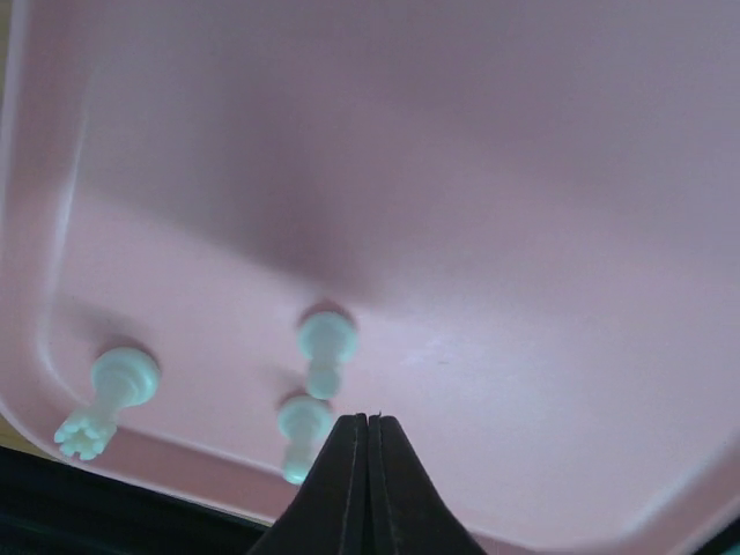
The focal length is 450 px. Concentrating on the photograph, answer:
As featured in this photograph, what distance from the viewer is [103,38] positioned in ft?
0.304

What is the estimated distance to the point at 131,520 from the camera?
17.4 centimetres

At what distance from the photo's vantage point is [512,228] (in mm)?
112

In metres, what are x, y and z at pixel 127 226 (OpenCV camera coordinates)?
(-0.058, -0.013, 0.110)

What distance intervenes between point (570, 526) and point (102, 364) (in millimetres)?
164

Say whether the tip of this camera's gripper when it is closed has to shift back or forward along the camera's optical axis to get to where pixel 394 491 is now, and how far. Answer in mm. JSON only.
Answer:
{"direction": "back", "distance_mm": 33}

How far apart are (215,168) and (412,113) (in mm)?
47

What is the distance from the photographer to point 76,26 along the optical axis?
0.294ft

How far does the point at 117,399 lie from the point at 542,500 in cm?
13.9

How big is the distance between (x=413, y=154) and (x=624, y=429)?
0.110 metres

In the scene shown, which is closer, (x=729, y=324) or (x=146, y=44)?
(x=146, y=44)

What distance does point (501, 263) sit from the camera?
11.6 cm

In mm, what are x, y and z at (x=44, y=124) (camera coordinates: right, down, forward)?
(-68, -33, 94)

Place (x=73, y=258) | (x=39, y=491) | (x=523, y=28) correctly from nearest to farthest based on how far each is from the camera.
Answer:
(x=523, y=28)
(x=73, y=258)
(x=39, y=491)

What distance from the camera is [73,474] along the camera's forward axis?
6.64 inches

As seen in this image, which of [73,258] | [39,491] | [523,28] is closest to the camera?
[523,28]

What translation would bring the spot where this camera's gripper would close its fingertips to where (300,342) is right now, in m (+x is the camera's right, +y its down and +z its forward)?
(-0.019, -0.017, 0.029)

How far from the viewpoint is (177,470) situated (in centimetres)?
13.7

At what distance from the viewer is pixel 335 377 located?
13.0 cm

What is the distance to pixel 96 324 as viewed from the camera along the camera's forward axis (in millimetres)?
122

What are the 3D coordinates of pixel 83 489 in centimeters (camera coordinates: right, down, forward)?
(-10.7, 8.0, 17.0)

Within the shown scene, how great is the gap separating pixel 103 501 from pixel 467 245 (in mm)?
168

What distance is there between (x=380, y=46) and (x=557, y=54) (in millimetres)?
38

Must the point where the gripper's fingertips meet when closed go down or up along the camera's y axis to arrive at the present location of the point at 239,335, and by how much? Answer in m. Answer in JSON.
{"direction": "up", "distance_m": 0.019}

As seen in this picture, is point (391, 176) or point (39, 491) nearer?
point (391, 176)

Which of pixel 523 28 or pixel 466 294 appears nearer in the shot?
pixel 523 28

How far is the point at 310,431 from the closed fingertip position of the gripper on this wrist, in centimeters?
3.9
